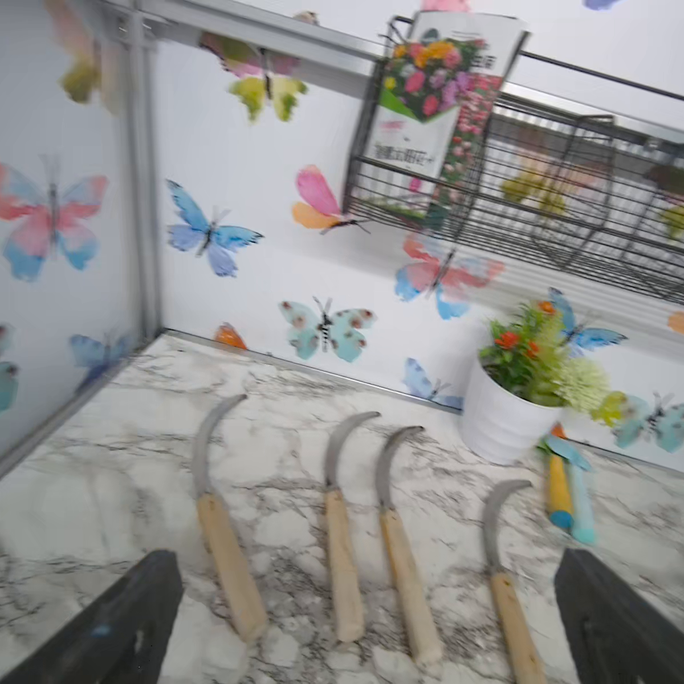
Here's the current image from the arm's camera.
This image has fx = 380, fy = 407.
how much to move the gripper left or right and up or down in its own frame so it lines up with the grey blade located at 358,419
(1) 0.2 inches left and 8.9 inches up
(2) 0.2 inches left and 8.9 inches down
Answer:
2
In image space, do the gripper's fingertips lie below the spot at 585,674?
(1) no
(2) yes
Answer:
1
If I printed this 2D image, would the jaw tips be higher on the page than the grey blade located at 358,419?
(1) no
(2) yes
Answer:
1
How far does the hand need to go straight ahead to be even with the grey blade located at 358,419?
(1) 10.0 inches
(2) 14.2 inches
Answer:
2
